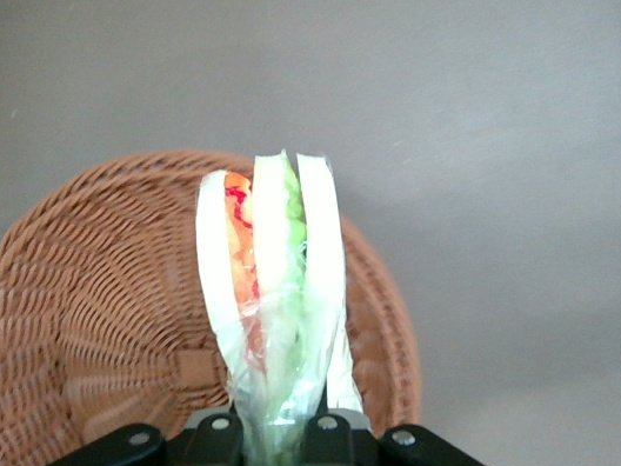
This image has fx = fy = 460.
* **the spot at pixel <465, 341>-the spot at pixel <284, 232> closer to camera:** the spot at pixel <284, 232>
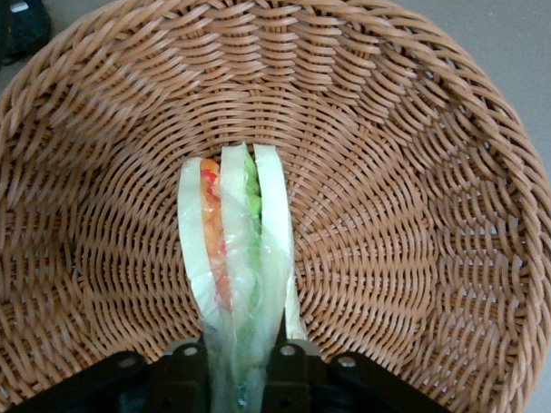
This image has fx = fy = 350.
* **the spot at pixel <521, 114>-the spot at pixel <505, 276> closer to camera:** the spot at pixel <505, 276>
